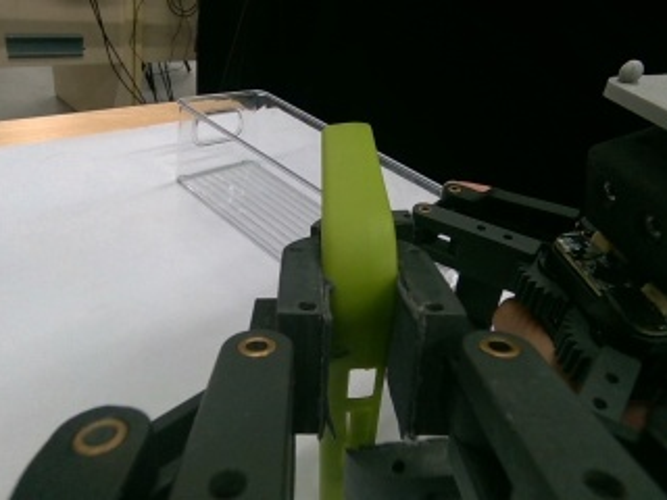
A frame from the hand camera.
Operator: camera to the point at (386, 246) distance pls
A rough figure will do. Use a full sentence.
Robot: The estimated depth of the point at (386, 246) from the camera is 4 in.
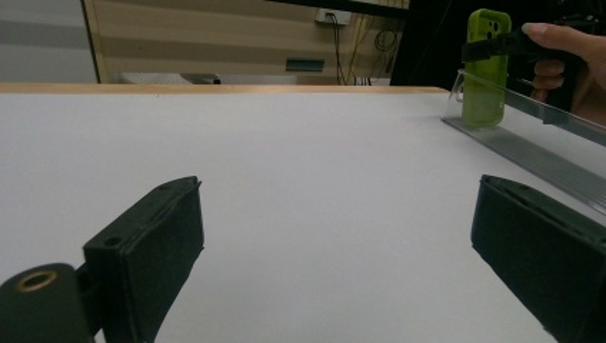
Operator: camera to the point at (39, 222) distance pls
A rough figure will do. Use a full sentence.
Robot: The estimated depth of the point at (39, 222) from the camera is 7 in.
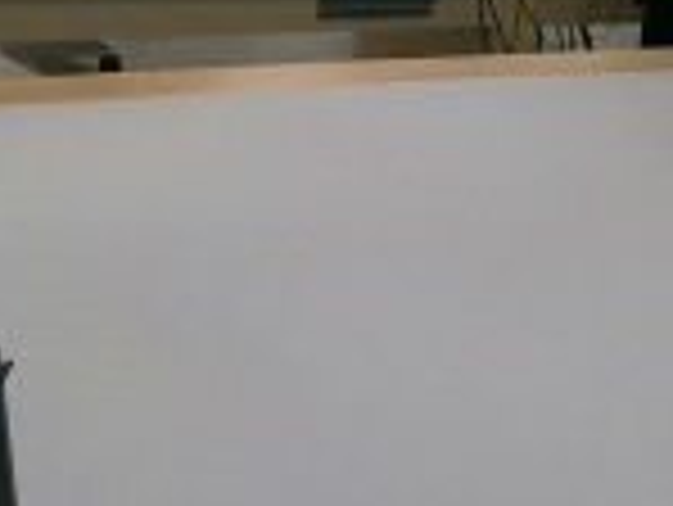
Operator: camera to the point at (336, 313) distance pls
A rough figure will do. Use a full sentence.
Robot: The estimated depth of the point at (336, 313) from the camera is 12 in.
